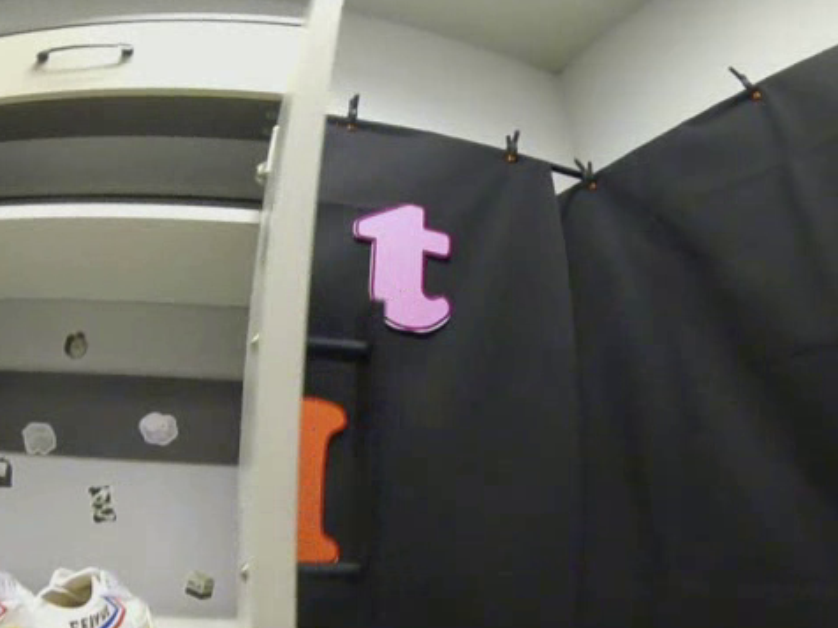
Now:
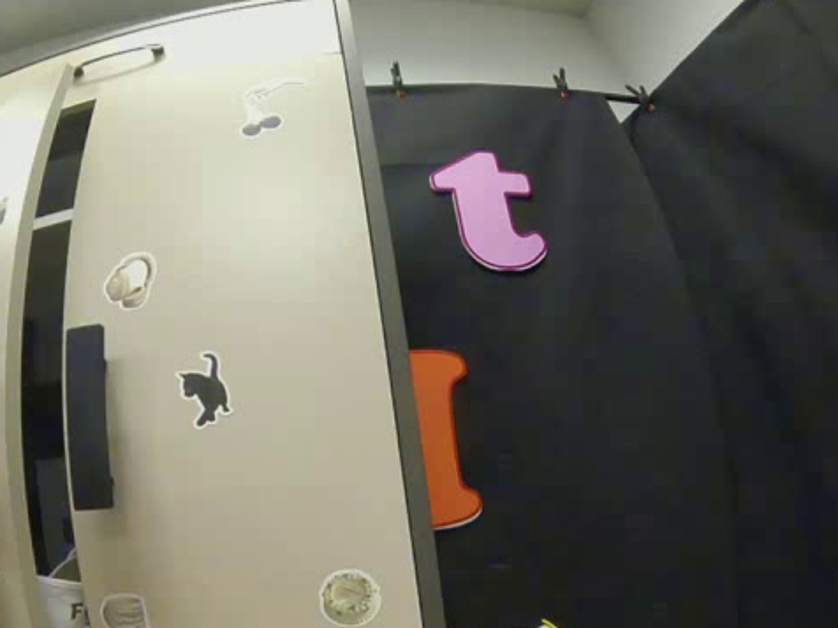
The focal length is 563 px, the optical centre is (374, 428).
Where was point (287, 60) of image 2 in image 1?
[259, 82]
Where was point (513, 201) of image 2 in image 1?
[429, 260]
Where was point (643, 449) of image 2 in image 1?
[501, 524]
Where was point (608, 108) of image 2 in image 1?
[549, 179]
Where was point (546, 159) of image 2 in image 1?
[473, 222]
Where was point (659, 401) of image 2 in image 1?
[526, 480]
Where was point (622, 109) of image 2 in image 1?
[563, 182]
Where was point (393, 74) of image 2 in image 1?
[351, 106]
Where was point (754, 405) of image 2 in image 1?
[620, 497]
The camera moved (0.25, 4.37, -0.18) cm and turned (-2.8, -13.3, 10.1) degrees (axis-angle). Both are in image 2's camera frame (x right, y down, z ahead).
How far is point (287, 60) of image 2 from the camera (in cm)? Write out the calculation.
Same point in image 1: (259, 82)
Lens distortion: too large to triangulate
Depth ≈ 45.9 cm
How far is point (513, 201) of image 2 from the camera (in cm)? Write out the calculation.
Same point in image 1: (429, 260)
Lens distortion: too large to triangulate
Depth ≈ 94.7 cm
